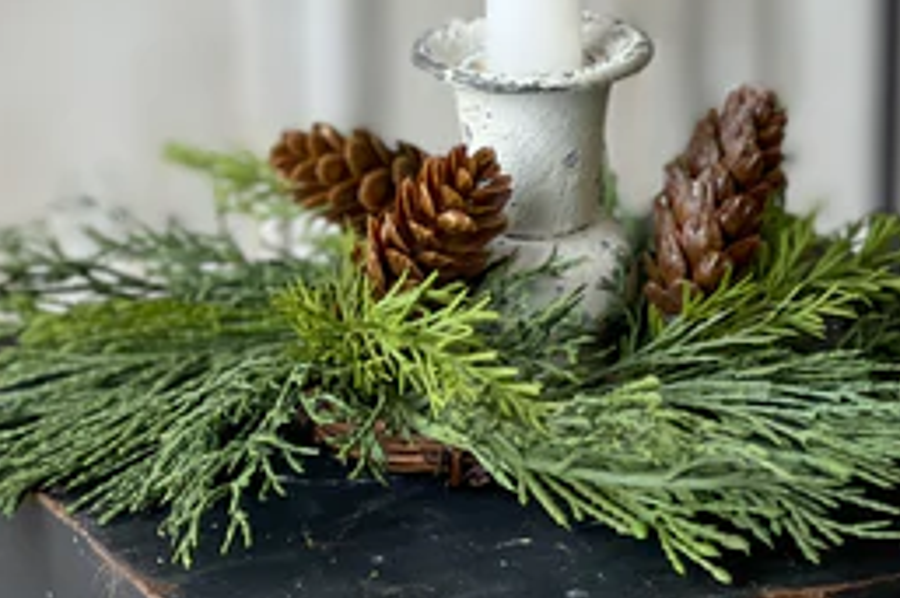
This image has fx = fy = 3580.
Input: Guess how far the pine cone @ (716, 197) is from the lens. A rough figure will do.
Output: 32 in
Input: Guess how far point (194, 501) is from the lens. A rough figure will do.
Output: 30 in
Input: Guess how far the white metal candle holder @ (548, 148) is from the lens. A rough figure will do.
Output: 32 in
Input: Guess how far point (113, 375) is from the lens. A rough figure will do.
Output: 32 in
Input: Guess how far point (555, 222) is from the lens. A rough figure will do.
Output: 32 in
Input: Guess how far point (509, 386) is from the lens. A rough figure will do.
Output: 30 in
